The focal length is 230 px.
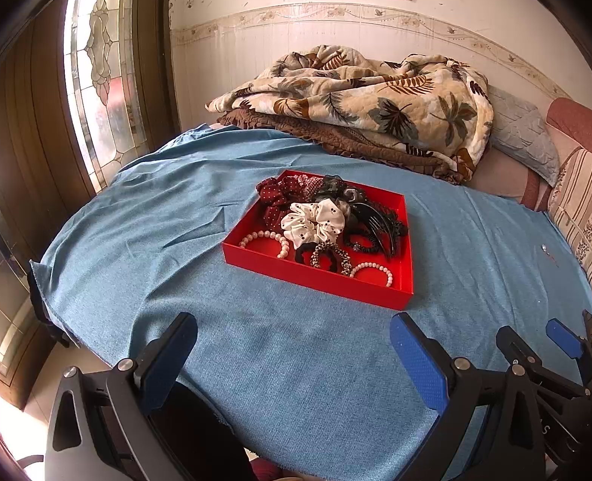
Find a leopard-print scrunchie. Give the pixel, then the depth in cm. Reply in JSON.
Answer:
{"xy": [332, 257], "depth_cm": 30.1}

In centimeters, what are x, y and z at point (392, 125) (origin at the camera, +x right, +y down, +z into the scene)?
(25.2, -30.3, 51.7)

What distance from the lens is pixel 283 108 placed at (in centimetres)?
60.0

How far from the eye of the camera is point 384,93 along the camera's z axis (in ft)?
1.68

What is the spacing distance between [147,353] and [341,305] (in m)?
0.22

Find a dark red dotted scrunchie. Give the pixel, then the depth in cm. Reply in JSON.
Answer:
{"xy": [273, 196], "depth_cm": 34.2}

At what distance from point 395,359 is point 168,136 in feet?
4.30

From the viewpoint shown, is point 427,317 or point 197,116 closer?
point 427,317

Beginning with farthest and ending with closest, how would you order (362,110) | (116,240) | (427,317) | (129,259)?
(362,110) → (116,240) → (129,259) → (427,317)

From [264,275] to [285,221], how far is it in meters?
0.09

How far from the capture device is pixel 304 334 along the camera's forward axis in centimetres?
22.6

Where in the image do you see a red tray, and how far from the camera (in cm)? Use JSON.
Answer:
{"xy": [319, 285], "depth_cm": 26.7}

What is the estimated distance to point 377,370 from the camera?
0.20 metres

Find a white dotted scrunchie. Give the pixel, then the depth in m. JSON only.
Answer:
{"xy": [315, 223], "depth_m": 0.329}

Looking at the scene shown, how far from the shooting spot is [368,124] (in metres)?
0.54

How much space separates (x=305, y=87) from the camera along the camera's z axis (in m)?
0.60

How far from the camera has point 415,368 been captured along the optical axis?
77 millimetres

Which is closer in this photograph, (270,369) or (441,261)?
(270,369)

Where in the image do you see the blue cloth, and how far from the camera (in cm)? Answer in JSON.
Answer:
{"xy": [296, 371], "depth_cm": 19.7}

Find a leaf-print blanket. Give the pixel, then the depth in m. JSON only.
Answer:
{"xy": [356, 100], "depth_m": 0.536}

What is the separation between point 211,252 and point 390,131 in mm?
527

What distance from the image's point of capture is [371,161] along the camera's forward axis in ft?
2.00

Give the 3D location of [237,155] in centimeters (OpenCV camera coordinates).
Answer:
(-15.7, -23.0, 58.0)
